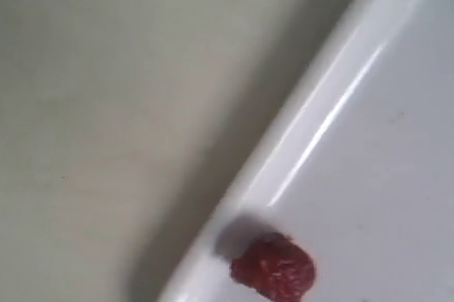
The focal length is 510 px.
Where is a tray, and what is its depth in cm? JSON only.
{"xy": [433, 198], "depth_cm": 18.4}
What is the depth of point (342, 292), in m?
0.195
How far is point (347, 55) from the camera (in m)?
0.172
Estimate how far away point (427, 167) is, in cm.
18.2
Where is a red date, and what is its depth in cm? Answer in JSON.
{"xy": [272, 268], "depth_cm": 17.3}
